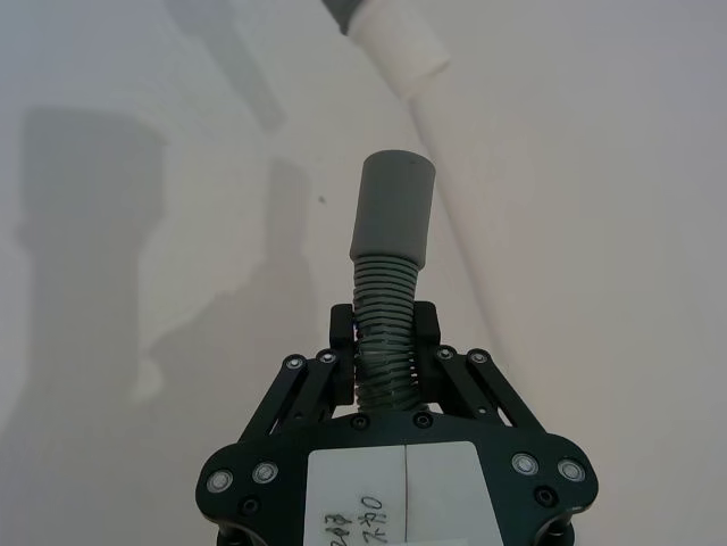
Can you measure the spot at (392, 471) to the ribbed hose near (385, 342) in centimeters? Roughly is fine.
about 6 cm
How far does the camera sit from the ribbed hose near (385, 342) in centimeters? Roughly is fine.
about 15 cm
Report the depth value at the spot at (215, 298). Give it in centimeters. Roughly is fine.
about 19 cm
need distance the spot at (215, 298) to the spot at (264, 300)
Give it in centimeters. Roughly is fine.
about 2 cm
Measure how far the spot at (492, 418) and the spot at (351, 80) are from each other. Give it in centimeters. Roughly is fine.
about 22 cm
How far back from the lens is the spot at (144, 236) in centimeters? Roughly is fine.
about 18 cm
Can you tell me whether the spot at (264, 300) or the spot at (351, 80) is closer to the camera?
the spot at (264, 300)
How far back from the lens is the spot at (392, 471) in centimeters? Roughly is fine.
about 10 cm
